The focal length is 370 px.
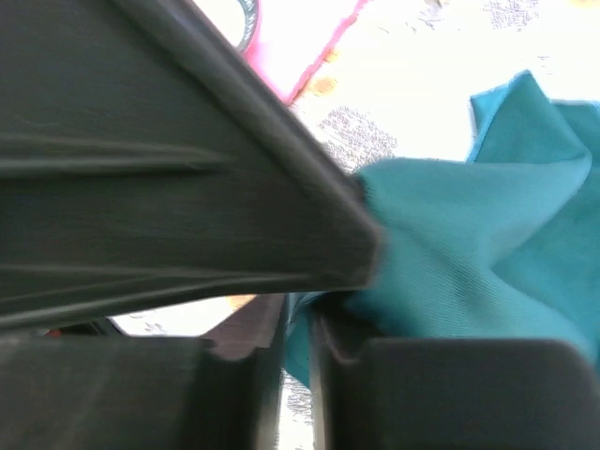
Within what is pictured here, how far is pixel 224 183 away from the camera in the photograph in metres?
0.06

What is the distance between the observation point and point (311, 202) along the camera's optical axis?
6.0cm

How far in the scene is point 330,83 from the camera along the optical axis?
0.40 m

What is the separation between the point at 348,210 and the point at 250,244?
1.8 centimetres

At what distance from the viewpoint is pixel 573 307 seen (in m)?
0.27

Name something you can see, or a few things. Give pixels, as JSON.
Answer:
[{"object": "napkin", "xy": [469, 234]}]

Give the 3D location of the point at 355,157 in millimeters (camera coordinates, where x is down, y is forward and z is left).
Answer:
(-71, 364, -55)

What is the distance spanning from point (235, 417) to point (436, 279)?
0.06m

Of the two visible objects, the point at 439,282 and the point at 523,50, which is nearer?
the point at 439,282

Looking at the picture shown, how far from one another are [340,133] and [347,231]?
0.33m

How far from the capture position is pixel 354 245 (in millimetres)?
67

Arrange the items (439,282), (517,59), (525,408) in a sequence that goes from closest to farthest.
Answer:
(525,408)
(439,282)
(517,59)

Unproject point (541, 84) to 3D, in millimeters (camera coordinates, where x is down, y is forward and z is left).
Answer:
(-128, 323, -214)

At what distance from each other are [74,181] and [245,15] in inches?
18.17

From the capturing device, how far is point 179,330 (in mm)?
378

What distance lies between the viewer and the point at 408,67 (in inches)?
14.56

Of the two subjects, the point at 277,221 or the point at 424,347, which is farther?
the point at 277,221

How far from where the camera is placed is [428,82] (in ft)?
1.18
